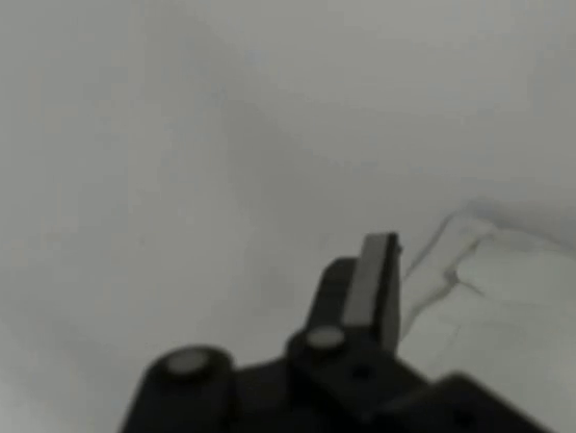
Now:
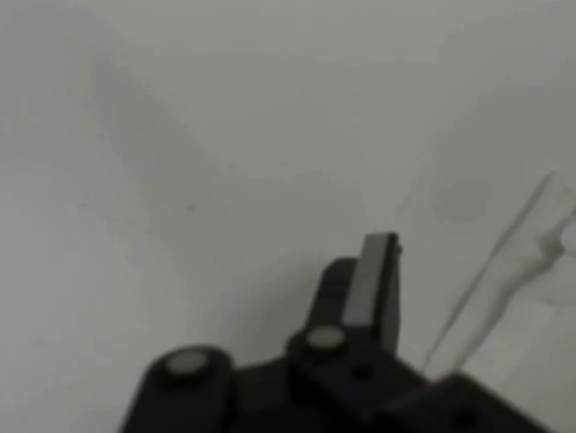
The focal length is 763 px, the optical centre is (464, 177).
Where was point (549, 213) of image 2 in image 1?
[450, 247]
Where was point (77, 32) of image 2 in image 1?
[26, 96]
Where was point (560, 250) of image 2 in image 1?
[456, 279]
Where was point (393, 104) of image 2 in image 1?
[306, 156]
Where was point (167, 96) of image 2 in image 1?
[107, 149]
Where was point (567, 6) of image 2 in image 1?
[461, 72]
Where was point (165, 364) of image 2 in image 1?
on the gripper
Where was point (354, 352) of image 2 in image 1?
on the gripper
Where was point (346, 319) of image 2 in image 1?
on the gripper
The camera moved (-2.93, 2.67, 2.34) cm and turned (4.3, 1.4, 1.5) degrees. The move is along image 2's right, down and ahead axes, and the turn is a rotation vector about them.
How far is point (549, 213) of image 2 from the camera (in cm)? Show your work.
Same point in image 1: (450, 247)
Lens distortion: small
Without the rotation = (450, 247) rotated by (-4.3, -1.4, -1.5) degrees = (434, 306)
Shift in x = 434 - 549 = -115 px
Pixels from centre = 434 - 464 = -30 px
Depth = (focal length · move right - pixels from centre · move ahead) / shift = (763 · (-2.93) - (-30) · 2.34) / (-115) = (-2235.59 - (-70.2)) / (-115) = -2165.39 / (-115) = 18.8 cm
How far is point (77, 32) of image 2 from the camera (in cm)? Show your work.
Same point in image 1: (26, 96)
Lens distortion: small
Without the rotation = (26, 96) rotated by (-4.3, -1.4, -1.5) degrees = (2, 165)
Shift in y = 165 - 32 = 133 px
Pixels from centre = 165 - 177 = -12 px
Depth = (focal length · move down - pixels from centre · move ahead) / shift = (763 · 2.67 - (-12) · 2.34) / 133 = (2037.21 - (-28.08)) / 133 = 2065.29 / 133 = 15.5 cm
